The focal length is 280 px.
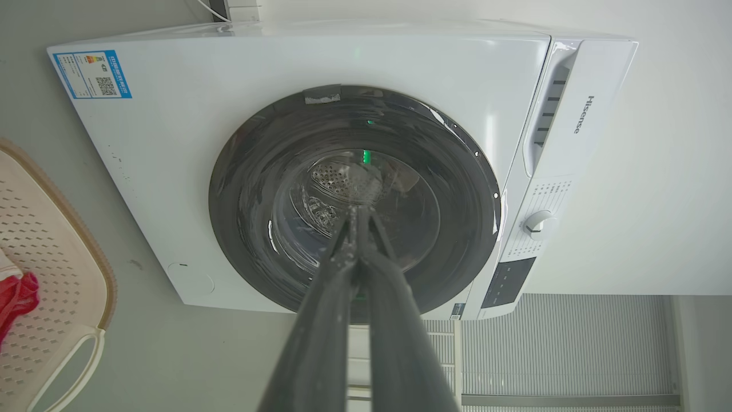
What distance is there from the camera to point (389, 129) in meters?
0.397

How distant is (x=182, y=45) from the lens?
1.229 feet

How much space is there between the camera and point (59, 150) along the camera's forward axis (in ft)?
1.462

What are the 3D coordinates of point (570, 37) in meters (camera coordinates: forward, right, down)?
(0.339, 0.259, -0.200)

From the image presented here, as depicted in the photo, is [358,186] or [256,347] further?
[256,347]

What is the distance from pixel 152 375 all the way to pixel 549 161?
957mm

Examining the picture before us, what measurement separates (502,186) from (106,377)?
0.831 meters

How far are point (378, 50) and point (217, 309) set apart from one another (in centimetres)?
92.9

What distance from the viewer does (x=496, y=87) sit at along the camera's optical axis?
371 millimetres

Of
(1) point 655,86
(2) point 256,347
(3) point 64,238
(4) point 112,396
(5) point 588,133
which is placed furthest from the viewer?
(2) point 256,347

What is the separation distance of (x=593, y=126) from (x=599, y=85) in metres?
0.068

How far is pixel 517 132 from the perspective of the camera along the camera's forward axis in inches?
16.06

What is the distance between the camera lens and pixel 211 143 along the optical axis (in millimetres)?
453

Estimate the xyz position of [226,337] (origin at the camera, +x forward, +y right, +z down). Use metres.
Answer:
(0.964, -0.480, 0.492)

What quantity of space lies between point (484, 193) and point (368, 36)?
0.283 m

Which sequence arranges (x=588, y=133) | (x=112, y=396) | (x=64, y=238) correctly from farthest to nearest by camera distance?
(x=112, y=396), (x=588, y=133), (x=64, y=238)

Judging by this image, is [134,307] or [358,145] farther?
[134,307]

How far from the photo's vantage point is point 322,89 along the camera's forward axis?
1.191 feet

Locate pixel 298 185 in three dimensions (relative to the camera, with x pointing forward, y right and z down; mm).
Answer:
(512, -119, -22)

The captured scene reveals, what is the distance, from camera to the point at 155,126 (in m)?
0.447

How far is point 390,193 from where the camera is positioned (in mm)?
516

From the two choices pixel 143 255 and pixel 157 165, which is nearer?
pixel 157 165

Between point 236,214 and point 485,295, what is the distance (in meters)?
0.606
